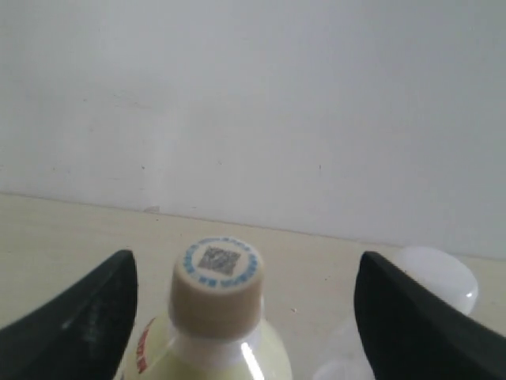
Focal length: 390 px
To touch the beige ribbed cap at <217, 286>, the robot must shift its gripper 1 cm left, 0 cm down and 0 cm back.
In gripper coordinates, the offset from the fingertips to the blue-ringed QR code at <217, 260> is 1 cm left, 0 cm up and 1 cm forward.
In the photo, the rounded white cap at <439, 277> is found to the right of the gripper.
